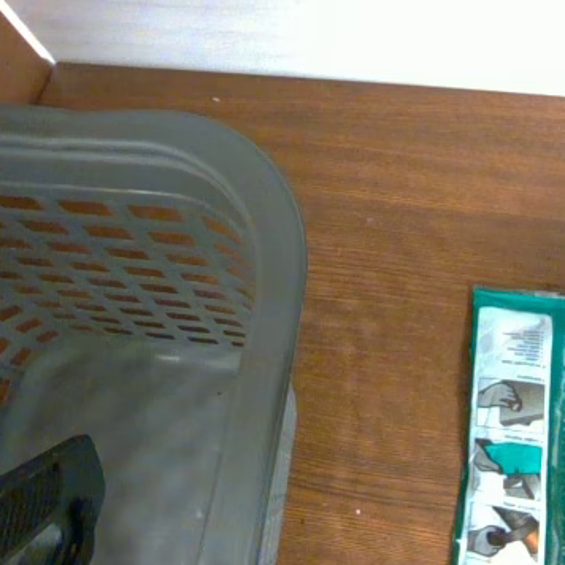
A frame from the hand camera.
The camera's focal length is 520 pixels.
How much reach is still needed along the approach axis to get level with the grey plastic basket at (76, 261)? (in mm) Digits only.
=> 207
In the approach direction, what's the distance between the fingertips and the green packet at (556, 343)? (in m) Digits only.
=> 0.288
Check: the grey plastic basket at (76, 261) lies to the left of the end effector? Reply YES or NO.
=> YES
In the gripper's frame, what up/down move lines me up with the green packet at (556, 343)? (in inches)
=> down 6.3
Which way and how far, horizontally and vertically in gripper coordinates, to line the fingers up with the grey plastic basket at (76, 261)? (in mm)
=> left 167, down 51
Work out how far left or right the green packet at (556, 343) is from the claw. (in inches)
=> right 6.4
